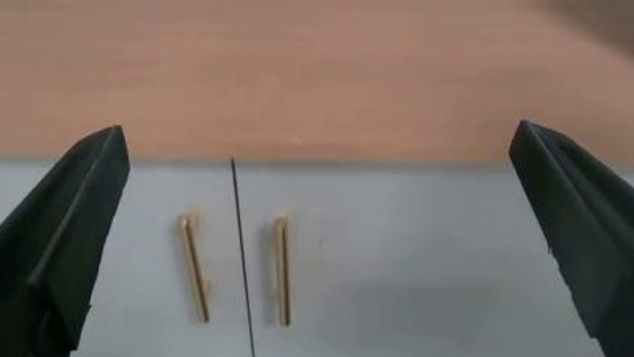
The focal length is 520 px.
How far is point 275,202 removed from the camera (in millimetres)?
443

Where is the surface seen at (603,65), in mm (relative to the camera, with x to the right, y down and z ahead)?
(265, -105, 491)

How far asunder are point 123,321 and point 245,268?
177mm

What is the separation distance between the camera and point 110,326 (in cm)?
58.2

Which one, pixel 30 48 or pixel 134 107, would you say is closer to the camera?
pixel 134 107

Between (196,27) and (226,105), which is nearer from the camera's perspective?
(226,105)

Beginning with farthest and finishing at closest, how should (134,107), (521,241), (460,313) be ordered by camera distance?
(460,313)
(521,241)
(134,107)

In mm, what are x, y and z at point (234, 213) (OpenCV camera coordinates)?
(-73, 30, 452)

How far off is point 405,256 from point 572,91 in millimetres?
206

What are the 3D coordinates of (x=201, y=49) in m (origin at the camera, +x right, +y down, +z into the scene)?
(-0.113, -0.125, 0.494)

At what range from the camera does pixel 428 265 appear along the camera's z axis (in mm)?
510

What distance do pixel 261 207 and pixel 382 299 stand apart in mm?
188

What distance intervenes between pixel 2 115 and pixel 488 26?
0.474 metres

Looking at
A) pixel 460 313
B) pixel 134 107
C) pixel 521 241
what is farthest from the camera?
pixel 460 313

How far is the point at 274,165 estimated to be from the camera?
1.350ft

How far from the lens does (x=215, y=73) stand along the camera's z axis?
1.506 ft

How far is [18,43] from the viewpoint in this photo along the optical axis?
19.64 inches

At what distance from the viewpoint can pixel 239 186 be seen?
1.401 ft

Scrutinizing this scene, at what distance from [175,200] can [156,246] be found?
70mm

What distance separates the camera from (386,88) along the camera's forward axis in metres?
0.447

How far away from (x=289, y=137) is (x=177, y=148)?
0.279 feet

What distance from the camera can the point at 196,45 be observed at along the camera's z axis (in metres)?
0.500

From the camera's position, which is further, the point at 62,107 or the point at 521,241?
the point at 521,241
